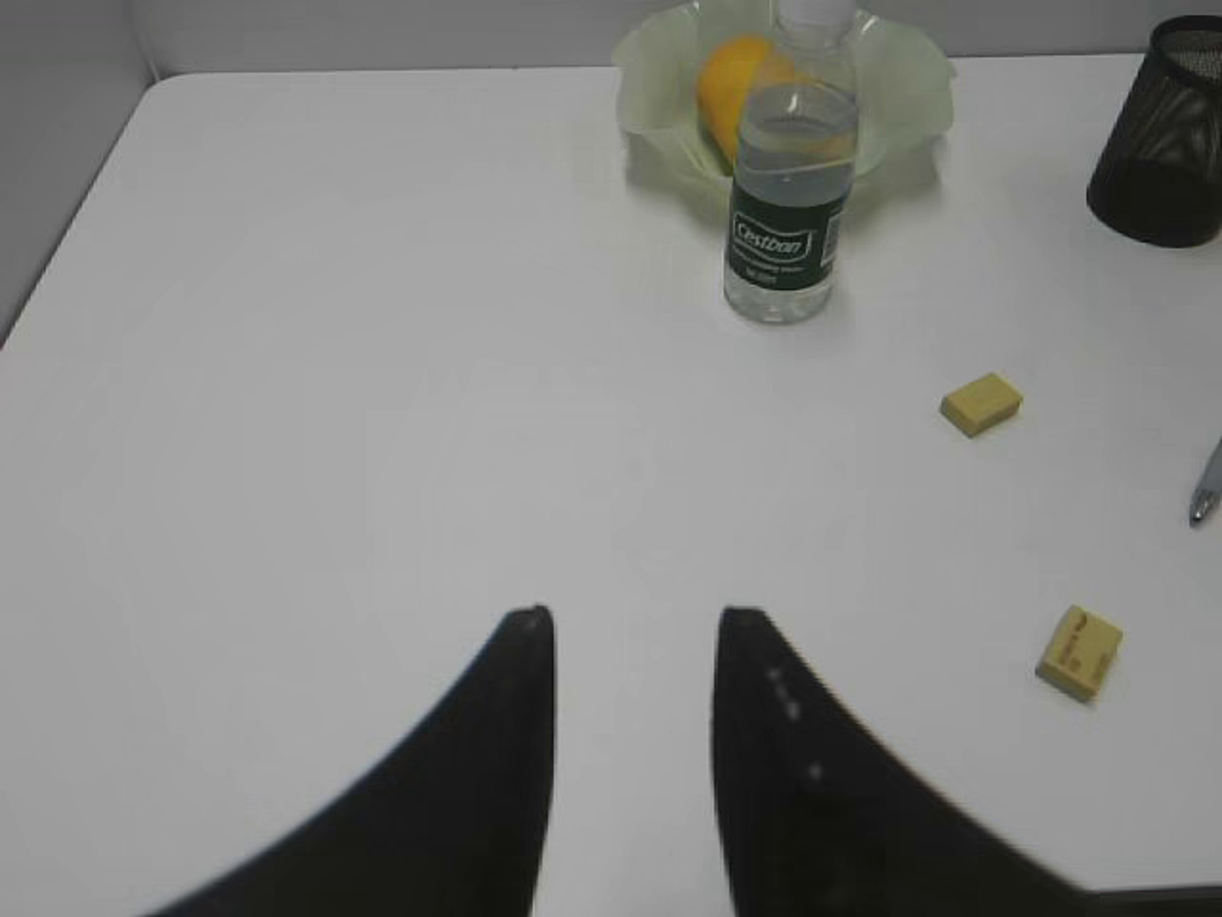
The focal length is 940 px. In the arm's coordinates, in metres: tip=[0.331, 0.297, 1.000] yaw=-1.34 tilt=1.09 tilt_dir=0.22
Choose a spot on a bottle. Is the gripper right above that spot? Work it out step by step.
Bottle: at (799, 109)
Spot straight below the gripper: below the image
Offset right in the image: about 0.081 m
Offset up in the image: about 0.333 m
Image right, in the arm's axes = (cos(yaw), sin(yaw)) = (cos(-1.34), sin(-1.34)) = (0.229, -0.973)
Image up, in the arm's axes = (-sin(yaw), cos(yaw)) = (0.973, 0.229)
Move = offset right * image right + offset up * image up = 0.081 * (0.229, -0.973) + 0.333 * (0.973, 0.229) = (0.343, -0.003) m
Target = tip + move = (0.331, 0.297) + (0.343, -0.003) = (0.674, 0.294) m
Distance to move = sqrt(0.343^2 + (-0.003)^2) = 0.343 m
Lined up (within 0.02 m)? 0.343 >= 0.02, so no
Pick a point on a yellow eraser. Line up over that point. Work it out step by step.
Yellow eraser: at (1075, 663)
Spot straight below the gripper: below the image
Offset right in the image: about 0.180 m
Offset up in the image: about 0.118 m
Image right, in the arm's axes = (cos(yaw), sin(yaw)) = (cos(-1.34), sin(-1.34)) = (0.229, -0.973)
Image up, in the arm's axes = (-sin(yaw), cos(yaw)) = (0.973, 0.229)
Move = offset right * image right + offset up * image up = 0.180 * (0.229, -0.973) + 0.118 * (0.973, 0.229) = (0.156, -0.148) m
Target = tip + move = (0.331, 0.297) + (0.156, -0.148) = (0.487, 0.149) m
Distance to move = sqrt(0.156^2 + (-0.148)^2) = 0.215 m
Already lined up (within 0.02 m)? 0.215 >= 0.02, so no
